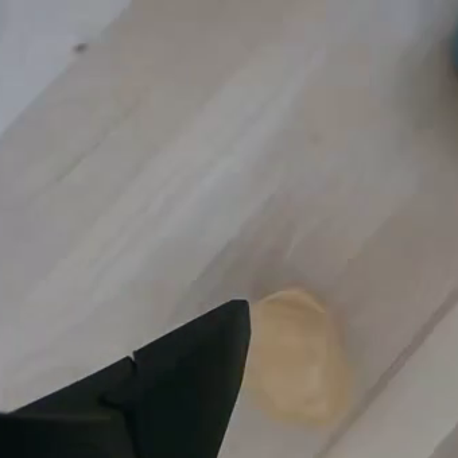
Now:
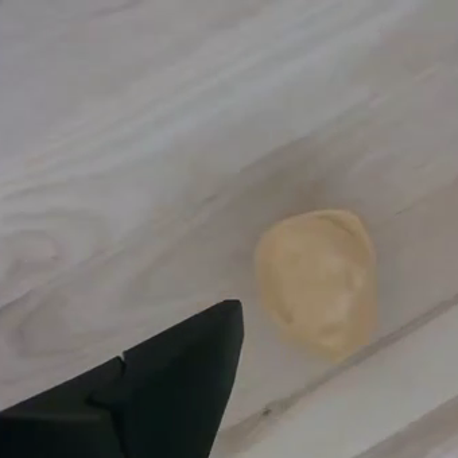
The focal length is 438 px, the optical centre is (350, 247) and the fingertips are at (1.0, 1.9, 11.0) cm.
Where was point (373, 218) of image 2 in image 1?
[323, 284]
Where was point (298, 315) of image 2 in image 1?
[278, 396]
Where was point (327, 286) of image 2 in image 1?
[296, 362]
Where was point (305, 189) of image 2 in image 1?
[254, 278]
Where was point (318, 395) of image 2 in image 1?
out of view
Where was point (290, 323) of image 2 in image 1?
[273, 404]
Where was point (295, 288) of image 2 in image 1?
[266, 374]
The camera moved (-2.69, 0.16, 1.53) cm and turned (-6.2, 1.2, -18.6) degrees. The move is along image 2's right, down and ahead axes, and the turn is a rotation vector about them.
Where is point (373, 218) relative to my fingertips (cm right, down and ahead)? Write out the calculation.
In image 1: (323, 284)
Lens distortion: small
Without the rotation = (323, 284) rotated by (6.2, -1.2, 18.6) degrees = (311, 225)
Disparity in x = 311 − 373 = -62 px
Pixels from centre = 311 − 350 = -39 px
Depth = (focal length × move right − pixels from centre × move ahead) ÷ disparity = (438 × (-2.69) − (-39) × 1.53) ÷ (-62) = (-1178.22 − (-59.67)) ÷ (-62) = -1118.55 ÷ (-62) = 18.0 cm
Right of the camera = (x − centre x) × depth ÷ focal length = (373 − 350) × 18.0 ÷ 438 = 0.9 cm
Down from the camera = (y − centre y) × depth ÷ focal length = (218 − 247) × 18.0 ÷ 438 = -1.2 cm
Offset = (right, down, depth) − fingertips = (0.9, -1.2, 18.0) − (1.0, 1.9, 11.0) = (-0.1, -3.1, 7.0) cm
Between the fingers? no
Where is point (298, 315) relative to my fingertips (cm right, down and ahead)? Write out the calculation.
In image 1: (278, 396)
Lens distortion: small
Without the rotation = (278, 396) rotated by (6.2, -1.2, 18.6) degrees = (235, 315)
Disparity in x = 235 − 298 = -63 px
Pixels from centre = 235 − 350 = -115 px
Depth = (focal length × move right − pixels from centre × move ahead) ÷ disparity = (438 × (-2.69) − (-115) × 1.53) ÷ (-63) = (-1178.22 − (-175.95)) ÷ (-63) = -1002.27 ÷ (-63) = 15.9 cm
Right of the camera = (x − centre x) × depth ÷ focal length = (298 − 350) × 15.9 ÷ 438 = -1.9 cm
Down from the camera = (y − centre y) × depth ÷ focal length = (315 − 247) × 15.9 ÷ 438 = 2.5 cm
Offset = (right, down, depth) − fingertips = (-1.9, 2.5, 15.9) − (1.0, 1.9, 11.0) = (-2.9, 0.6, 4.9) cm
Between the fingers? no
